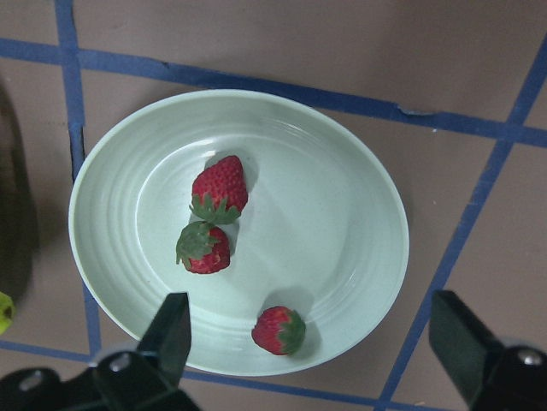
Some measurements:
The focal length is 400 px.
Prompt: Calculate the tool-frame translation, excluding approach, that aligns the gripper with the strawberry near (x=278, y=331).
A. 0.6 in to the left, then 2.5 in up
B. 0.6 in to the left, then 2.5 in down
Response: B.

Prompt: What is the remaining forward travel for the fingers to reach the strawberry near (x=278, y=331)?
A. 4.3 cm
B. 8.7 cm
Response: B.

